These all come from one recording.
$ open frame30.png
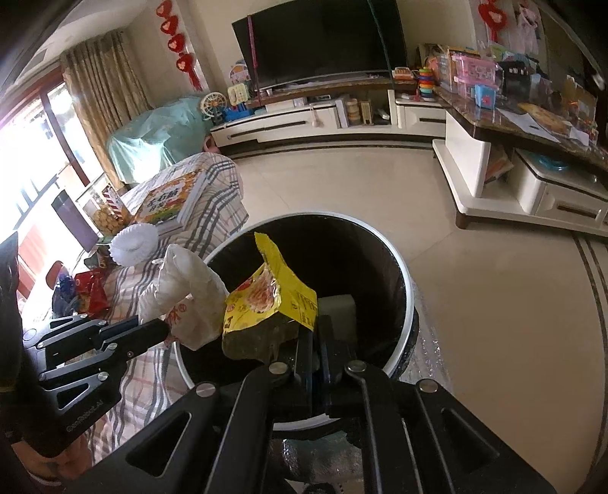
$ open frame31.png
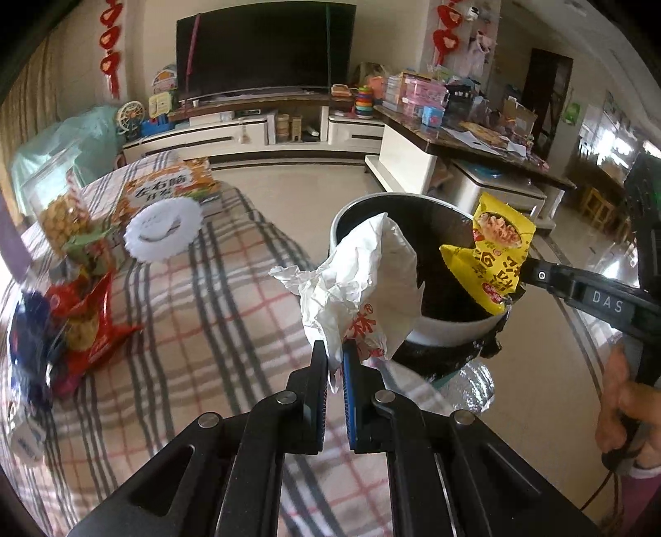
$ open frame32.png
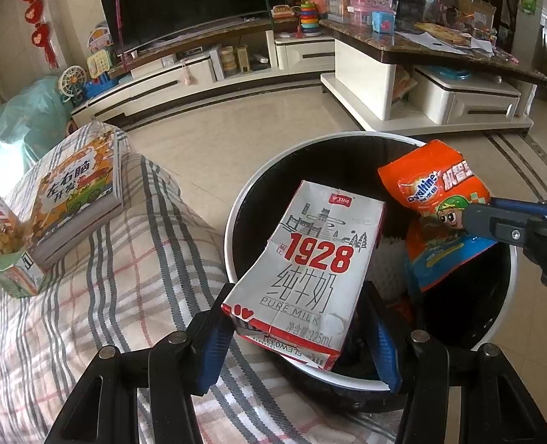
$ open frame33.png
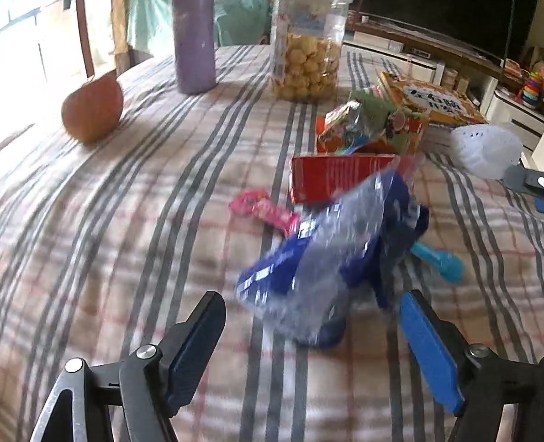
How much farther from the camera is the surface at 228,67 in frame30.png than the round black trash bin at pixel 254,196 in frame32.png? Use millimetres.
1289mm.

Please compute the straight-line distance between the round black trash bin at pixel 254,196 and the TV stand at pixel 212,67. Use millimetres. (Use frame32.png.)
~1517mm.

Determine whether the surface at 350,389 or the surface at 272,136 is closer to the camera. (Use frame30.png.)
The surface at 350,389.

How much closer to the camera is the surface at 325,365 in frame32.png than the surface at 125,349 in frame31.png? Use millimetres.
77mm.

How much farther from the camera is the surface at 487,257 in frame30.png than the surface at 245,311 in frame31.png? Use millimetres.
491mm.

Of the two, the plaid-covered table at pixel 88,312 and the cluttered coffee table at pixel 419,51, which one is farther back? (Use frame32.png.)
The cluttered coffee table.

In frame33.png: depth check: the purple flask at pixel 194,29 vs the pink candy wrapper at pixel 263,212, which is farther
The purple flask.

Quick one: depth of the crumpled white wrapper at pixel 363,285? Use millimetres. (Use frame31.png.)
~115mm.

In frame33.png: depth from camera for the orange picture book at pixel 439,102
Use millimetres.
~333mm.

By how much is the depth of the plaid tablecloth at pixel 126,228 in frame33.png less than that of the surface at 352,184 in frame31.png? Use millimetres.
1178mm.

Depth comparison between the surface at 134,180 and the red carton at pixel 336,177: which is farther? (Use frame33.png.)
The surface at 134,180.

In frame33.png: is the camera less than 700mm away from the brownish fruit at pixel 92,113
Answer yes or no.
Yes.

